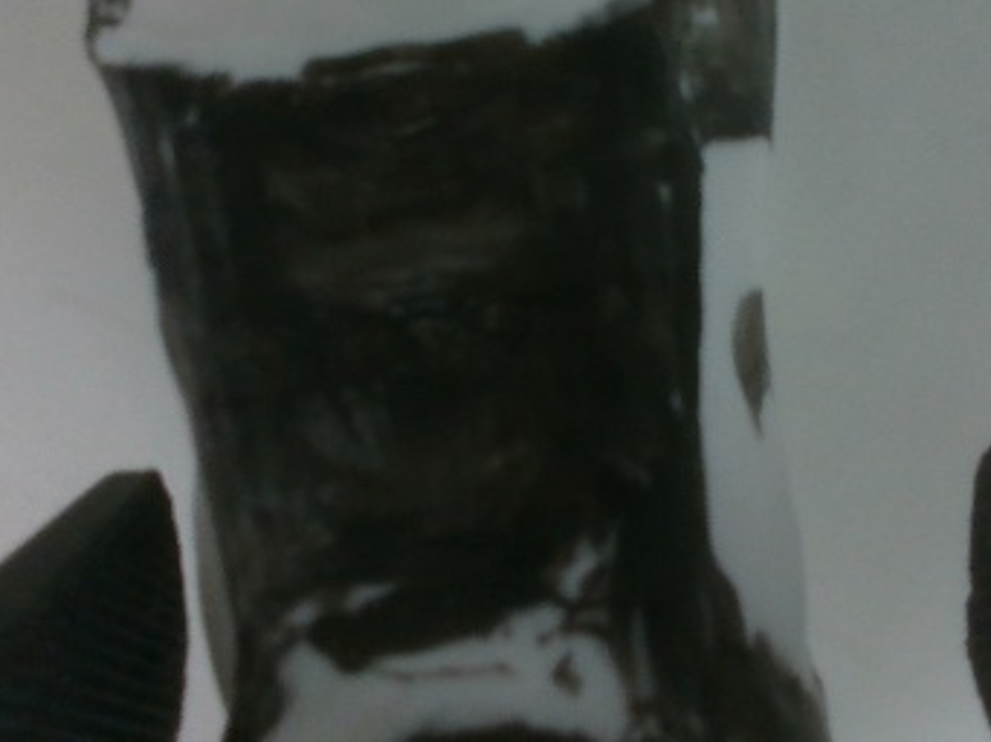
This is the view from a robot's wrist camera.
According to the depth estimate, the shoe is 8cm from the camera.
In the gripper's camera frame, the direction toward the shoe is up.
